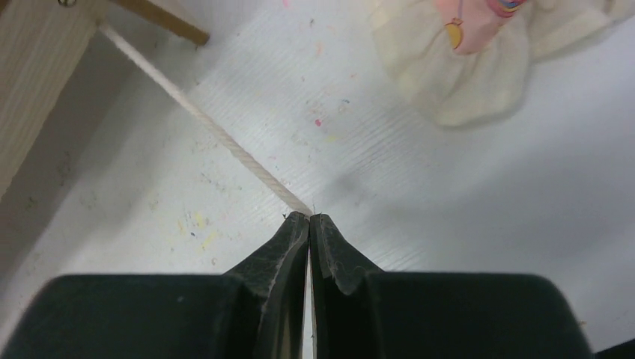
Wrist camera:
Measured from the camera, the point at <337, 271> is 8.0 cm away.
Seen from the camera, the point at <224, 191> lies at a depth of 27.3 cm.
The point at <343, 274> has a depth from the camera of 7.7 cm.
